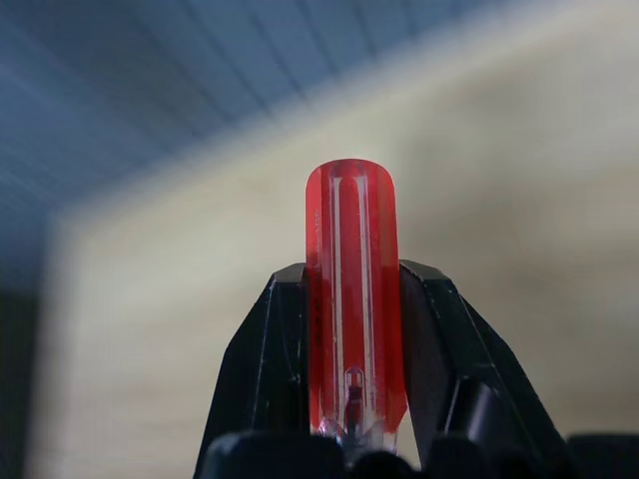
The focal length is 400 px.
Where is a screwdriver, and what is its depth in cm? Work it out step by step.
Pixel: (349, 299)
Endpoints: (351, 159), (359, 441)
Size in pixels = sqrt((359 - 351)^2 + (441 - 159)^2) = 282 px
True size: about 6.7 cm
Depth = focal length * true size / size in pixels = 400 * 6.7 / 282 = 9.5 cm
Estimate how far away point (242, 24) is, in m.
0.223
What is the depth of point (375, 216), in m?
0.097
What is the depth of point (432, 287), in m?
0.081
